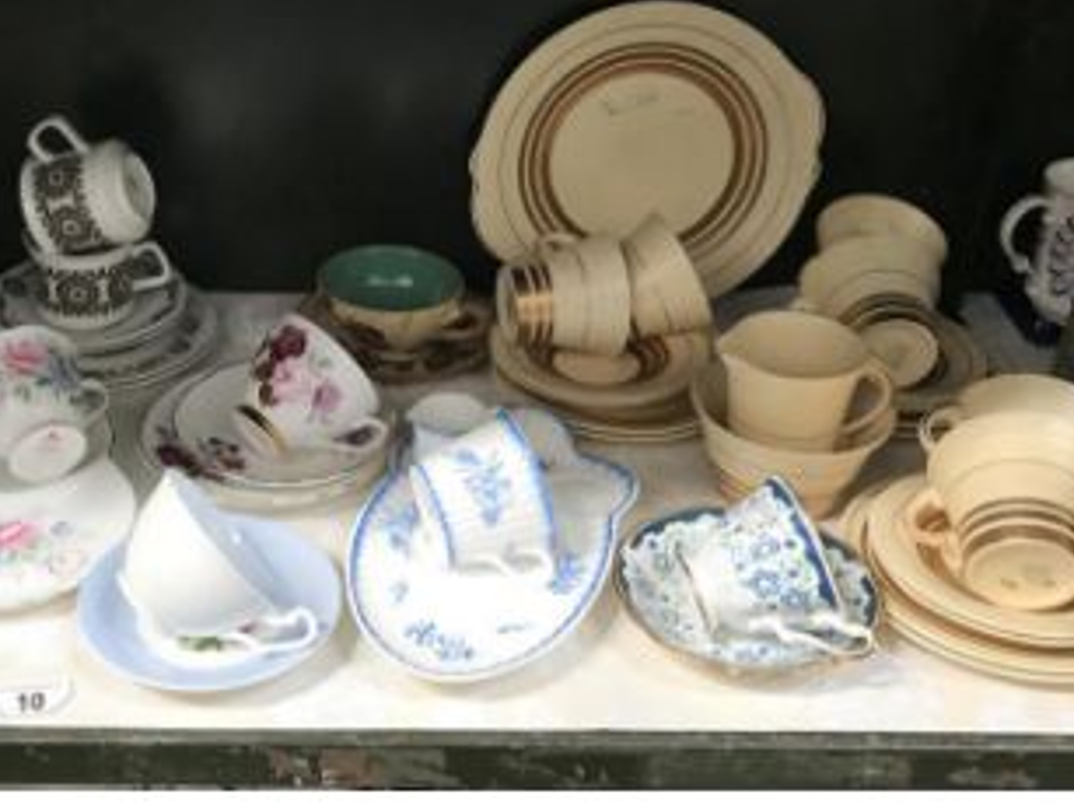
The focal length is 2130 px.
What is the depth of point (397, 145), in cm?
142.1
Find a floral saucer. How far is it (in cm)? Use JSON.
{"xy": [481, 600], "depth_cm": 117.0}
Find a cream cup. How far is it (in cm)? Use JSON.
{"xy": [802, 379], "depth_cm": 119.1}
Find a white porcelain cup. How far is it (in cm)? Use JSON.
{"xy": [204, 575], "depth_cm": 111.5}
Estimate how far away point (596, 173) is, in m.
1.403
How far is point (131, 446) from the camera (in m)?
1.308
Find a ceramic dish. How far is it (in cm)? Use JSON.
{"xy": [652, 138], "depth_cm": 139.0}
